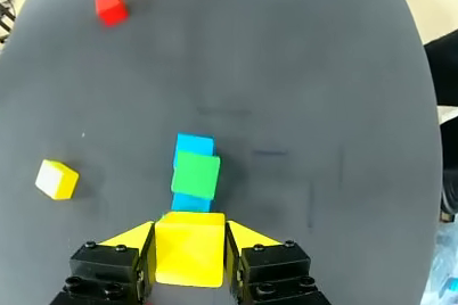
**Question:** How far should the jaws open to grab the green cube located at 197,171? (in m)
**Answer:** ~0.030 m

**Question:** what is distance of the green cube located at 197,171 to the camera
(in m)
**Answer:** ~0.166 m

**Question:** what's the real distance the red cube located at 112,9 to the green cube located at 197,171
(in m)
**Answer:** ~0.217 m

